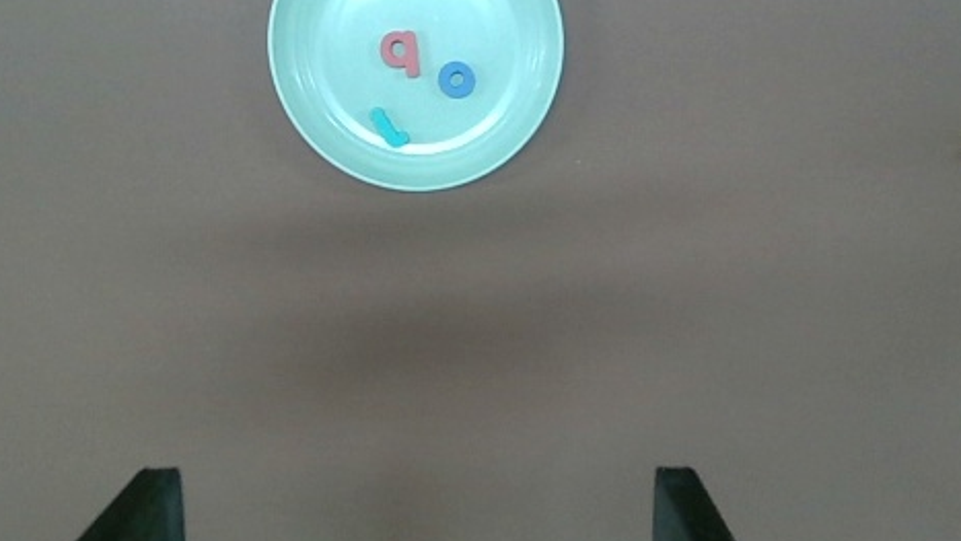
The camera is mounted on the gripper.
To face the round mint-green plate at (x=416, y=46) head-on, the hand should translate 3 cm to the left and 12 cm up.
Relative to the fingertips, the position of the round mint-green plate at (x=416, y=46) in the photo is higher.
